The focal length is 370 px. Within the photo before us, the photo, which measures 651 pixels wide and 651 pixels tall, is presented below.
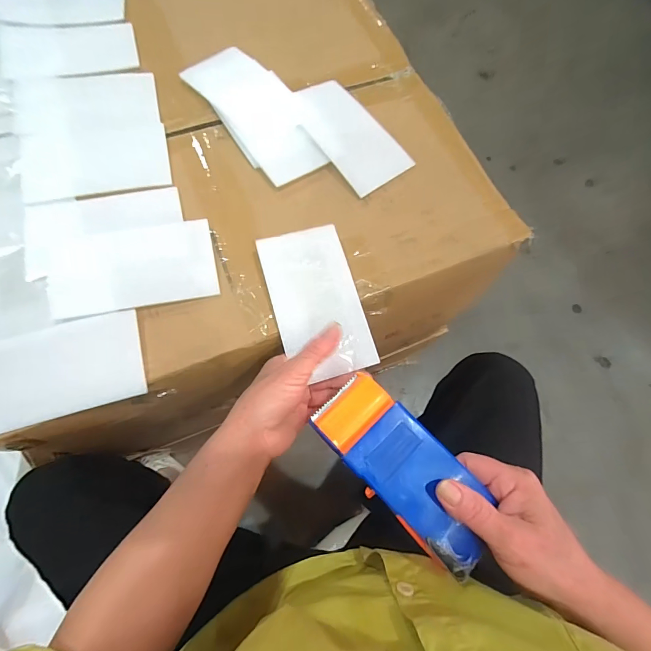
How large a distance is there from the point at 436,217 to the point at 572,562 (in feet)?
1.009

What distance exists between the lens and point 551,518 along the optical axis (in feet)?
0.792

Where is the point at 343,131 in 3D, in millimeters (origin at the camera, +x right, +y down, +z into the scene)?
(19, -212, 408)

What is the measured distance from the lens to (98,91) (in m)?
0.426

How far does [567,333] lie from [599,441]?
27.1 centimetres

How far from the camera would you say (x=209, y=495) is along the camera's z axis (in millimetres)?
262

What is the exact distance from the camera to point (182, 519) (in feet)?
0.841

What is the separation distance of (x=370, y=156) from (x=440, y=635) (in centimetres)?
40.8

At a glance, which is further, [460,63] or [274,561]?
[460,63]

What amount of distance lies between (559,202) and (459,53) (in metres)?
0.693

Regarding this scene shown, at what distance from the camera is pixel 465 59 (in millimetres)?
1348

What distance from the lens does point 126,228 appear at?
0.372 meters

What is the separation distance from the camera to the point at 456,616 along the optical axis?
0.758 ft

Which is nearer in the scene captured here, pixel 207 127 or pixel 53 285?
pixel 53 285

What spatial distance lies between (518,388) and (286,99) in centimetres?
45.0

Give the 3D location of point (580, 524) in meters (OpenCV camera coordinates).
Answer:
(0.541, 0.422, 0.794)

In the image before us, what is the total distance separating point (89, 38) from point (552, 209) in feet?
3.972

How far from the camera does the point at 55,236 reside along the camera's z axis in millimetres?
359

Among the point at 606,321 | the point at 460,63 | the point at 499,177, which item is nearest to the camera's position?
the point at 606,321

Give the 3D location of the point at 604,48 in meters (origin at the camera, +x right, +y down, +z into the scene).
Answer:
(1.096, -1.089, 1.471)

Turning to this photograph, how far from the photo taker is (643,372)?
35.13 inches

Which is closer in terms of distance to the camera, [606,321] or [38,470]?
[38,470]

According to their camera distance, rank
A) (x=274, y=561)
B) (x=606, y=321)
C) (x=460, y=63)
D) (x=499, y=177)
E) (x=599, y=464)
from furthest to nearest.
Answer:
(x=460, y=63)
(x=499, y=177)
(x=606, y=321)
(x=599, y=464)
(x=274, y=561)
